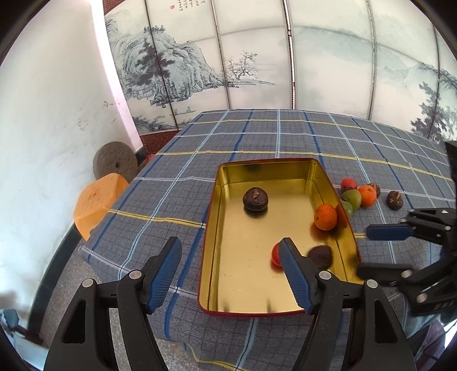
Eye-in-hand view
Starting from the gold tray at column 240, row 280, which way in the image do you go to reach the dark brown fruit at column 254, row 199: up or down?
Up
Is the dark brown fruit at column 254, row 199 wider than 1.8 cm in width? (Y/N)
Y
